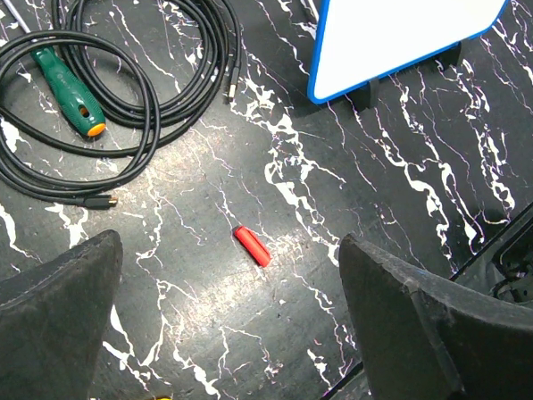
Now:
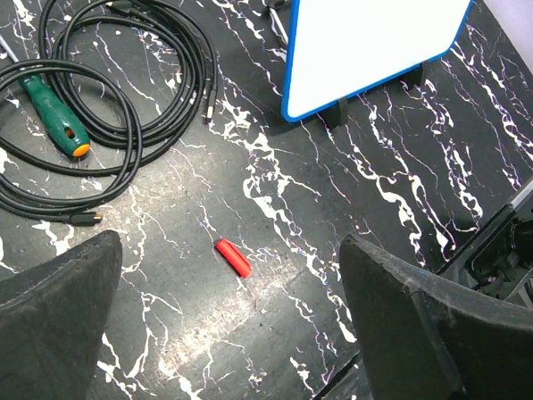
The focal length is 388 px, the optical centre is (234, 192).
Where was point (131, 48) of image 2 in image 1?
[150, 19]
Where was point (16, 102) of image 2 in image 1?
[28, 76]
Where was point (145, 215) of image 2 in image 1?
[161, 199]
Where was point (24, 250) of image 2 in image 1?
[37, 233]
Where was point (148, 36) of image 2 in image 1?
[168, 6]
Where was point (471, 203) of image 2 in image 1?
[503, 193]
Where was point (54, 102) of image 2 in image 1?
[68, 77]
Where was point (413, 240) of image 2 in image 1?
[440, 232]
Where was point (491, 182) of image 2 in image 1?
[526, 172]
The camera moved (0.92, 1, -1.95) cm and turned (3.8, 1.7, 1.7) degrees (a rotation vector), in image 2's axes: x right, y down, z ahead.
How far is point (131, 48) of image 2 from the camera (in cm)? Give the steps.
In image 1: (150, 19)
Lens distortion: small
Corrected for the turn = (150, 19) rotated by (-3.8, -1.7, -1.7) degrees = (136, 51)
Parallax in x = 136 - 131 = 5 px, too small to triangulate
Depth by eye ≈ 39.3 cm
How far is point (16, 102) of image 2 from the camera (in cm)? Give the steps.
In image 1: (28, 76)
Lens distortion: small
Corrected for the turn = (28, 76) rotated by (-3.8, -1.7, -1.7) degrees = (14, 108)
Parallax in y = 108 - 102 = 6 px, too small to triangulate
Depth by eye ≈ 34.4 cm
